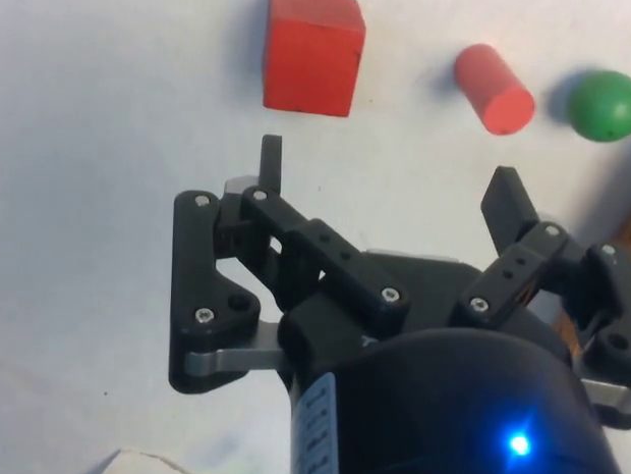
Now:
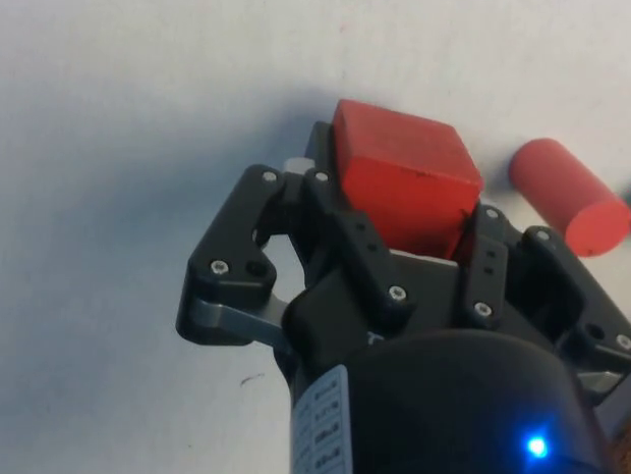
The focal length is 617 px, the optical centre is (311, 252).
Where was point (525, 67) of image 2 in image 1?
out of view
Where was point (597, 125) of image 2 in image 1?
[525, 32]
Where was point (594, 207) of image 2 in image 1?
[505, 94]
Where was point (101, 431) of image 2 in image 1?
[143, 291]
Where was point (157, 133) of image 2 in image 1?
[174, 44]
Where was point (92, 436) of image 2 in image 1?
[136, 295]
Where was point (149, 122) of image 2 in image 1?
[168, 36]
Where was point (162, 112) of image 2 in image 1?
[178, 27]
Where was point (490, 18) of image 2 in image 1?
out of view
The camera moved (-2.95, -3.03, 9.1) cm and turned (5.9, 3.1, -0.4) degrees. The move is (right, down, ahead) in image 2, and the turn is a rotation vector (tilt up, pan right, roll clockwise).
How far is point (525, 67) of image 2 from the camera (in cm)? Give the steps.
Match in image 1: out of view, so can't triangulate
Estimated depth ≈ 28.0 cm
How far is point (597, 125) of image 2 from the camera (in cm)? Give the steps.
Match in image 1: (525, 32)
Lens distortion: small
Without the rotation = (525, 32) rotated by (-5.9, -3.1, 0.4) degrees = (484, 106)
Parallax in x = 484 - 597 = -113 px
Pixels from centre = 484 - 311 = 173 px
Depth = (focal length * move right - pixels from centre * move ahead) / parallax = (617 * (-2.95) - 173 * 9.1) / (-113) = (-1820.15 - 1574.3) / (-113) = -3394.45 / (-113) = 30.0 cm
